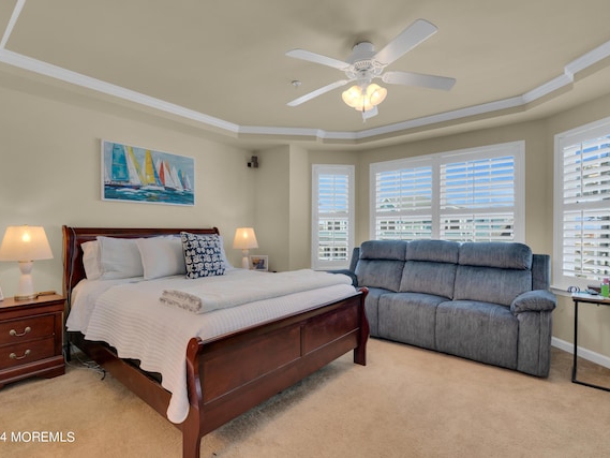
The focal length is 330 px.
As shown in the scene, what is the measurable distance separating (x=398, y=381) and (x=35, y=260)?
10.6ft

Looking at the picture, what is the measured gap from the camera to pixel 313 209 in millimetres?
5077

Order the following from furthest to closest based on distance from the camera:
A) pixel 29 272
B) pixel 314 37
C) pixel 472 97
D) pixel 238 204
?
pixel 238 204 > pixel 472 97 > pixel 29 272 > pixel 314 37

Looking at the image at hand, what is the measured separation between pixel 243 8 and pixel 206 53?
0.66m

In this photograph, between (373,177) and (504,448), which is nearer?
(504,448)

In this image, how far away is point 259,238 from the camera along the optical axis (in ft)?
16.8

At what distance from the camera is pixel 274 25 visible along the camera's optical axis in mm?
2253

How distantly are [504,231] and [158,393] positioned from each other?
156 inches

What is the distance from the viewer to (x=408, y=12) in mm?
2090

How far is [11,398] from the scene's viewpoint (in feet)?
8.07

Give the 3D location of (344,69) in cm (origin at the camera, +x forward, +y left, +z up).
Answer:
(233, -28, 112)

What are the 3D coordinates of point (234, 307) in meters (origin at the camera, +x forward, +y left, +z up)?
(2.05, 0.43, -0.48)

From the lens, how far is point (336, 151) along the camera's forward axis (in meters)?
5.16

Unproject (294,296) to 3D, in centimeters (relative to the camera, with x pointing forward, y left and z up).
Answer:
(245, 8, -50)

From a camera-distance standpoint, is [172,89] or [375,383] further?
[172,89]

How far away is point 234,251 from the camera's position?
4942mm

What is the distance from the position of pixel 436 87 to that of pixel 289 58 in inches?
46.1

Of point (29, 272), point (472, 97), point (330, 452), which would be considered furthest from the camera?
point (472, 97)

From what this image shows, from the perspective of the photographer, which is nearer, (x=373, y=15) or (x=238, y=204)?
(x=373, y=15)

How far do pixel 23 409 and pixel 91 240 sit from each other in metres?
1.56

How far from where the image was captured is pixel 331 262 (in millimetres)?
5126

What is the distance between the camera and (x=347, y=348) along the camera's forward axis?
2915mm

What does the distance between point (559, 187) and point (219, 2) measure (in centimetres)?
367
